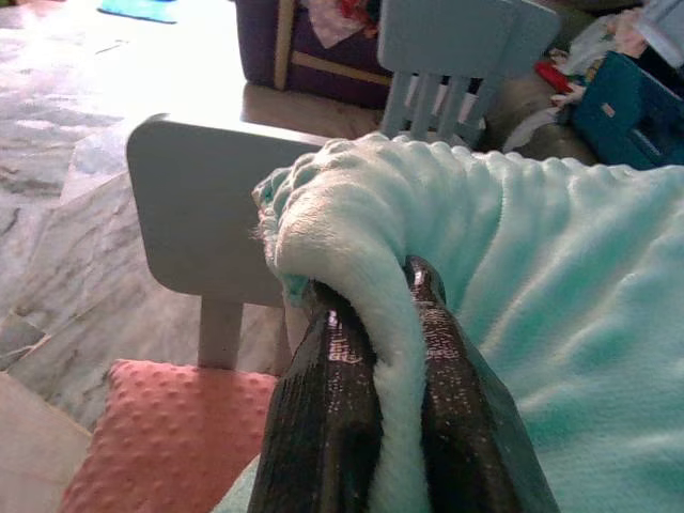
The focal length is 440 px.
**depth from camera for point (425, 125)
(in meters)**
The depth is 1.190 meters.

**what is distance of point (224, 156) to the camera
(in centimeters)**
Somewhere near 37.2 centimeters.

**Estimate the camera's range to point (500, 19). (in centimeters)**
105.4 centimeters, roughly.

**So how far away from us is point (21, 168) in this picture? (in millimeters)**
That's 1218 millimeters.

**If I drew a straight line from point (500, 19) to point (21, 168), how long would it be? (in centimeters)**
Somewhere around 133.7 centimeters.

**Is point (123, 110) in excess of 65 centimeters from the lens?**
yes

